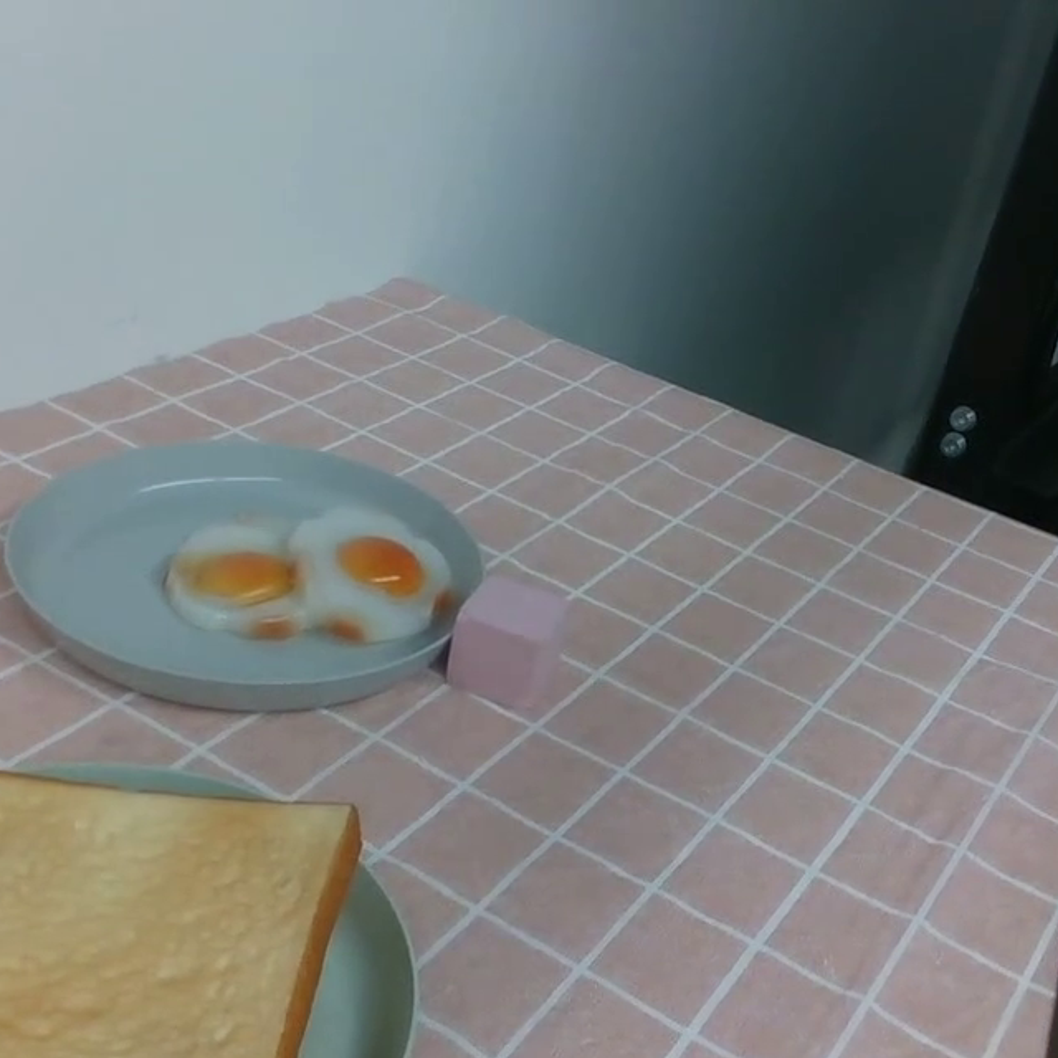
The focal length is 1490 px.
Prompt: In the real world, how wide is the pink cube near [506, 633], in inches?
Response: 1.6 inches

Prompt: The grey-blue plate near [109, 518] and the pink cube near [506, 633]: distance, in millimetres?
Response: 197 millimetres

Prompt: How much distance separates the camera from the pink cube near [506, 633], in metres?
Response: 0.576 metres

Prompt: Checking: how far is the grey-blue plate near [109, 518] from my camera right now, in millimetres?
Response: 650 millimetres

